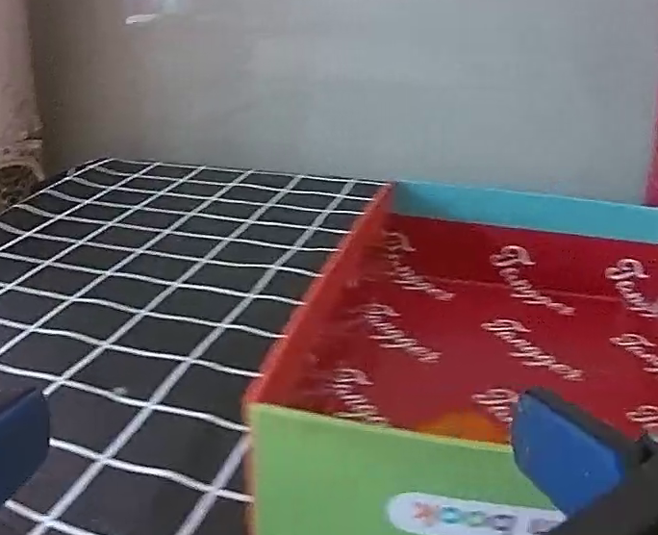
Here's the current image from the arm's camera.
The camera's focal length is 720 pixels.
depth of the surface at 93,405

about 0.296 m

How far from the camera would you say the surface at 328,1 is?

about 0.613 m

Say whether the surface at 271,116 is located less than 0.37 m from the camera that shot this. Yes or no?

no

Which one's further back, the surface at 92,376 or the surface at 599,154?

the surface at 599,154

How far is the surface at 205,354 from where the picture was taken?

about 0.341 m

